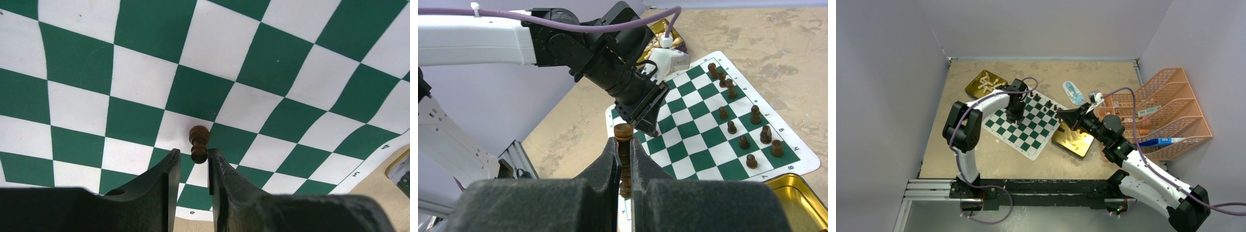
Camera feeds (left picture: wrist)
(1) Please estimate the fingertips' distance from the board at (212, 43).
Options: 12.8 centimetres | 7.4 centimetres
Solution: 7.4 centimetres
